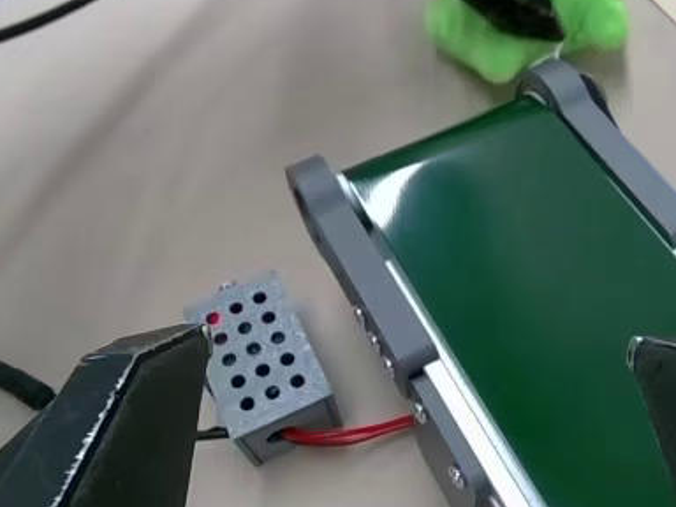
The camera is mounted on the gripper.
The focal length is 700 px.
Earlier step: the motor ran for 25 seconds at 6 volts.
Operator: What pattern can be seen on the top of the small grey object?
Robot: Rows of round holes
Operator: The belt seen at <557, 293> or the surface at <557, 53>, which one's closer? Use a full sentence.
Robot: When the surface at <557, 53> and the belt seen at <557, 293> are compared by distance to the camera, the closer is the belt seen at <557, 293>.
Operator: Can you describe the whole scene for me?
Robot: A small conveyor with a green belt and grey side frames sits on a beige surface. Beside it is a grey box with holes in its top, joined by red wires, and a fuzzy bright green item lies near the far end. Dark gripper fingers show at the lower edges of the view.
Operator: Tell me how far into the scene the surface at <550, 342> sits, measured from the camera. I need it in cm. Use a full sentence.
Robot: Seen from the camera, the surface at <550, 342> lies at a depth of 20.6 centimeters.
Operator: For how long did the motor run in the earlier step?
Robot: 25 seconds
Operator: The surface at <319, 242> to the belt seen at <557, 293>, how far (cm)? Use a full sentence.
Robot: A straight line from the surface at <319, 242> to the belt seen at <557, 293> would be 8.3 centimeters long.
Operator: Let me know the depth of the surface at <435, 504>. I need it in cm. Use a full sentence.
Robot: The surface at <435, 504> appears at a camera distance of 24.2 centimeters.
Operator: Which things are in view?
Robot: Green conveyor, grey box, red wires, black cables, fuzzy green item, gripper fingers
